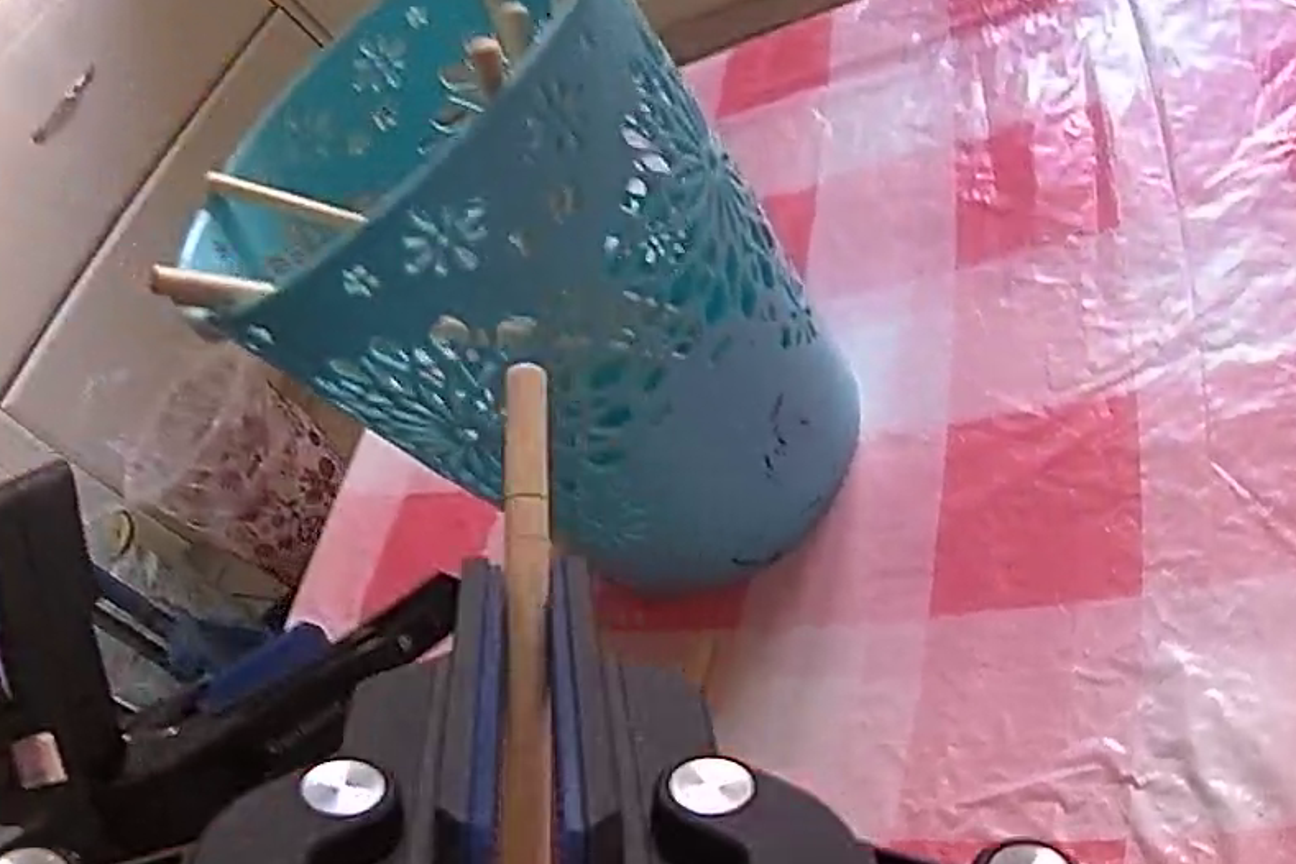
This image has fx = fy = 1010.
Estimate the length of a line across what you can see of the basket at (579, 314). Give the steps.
Physical size ≈ 19.3 cm
Edges: (320, 54), (829, 505)
Size in pixels = √((829 - 320)² + (505 - 54)²) = 680 px
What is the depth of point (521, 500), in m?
0.14
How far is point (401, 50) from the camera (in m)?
0.28
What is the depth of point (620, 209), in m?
0.20
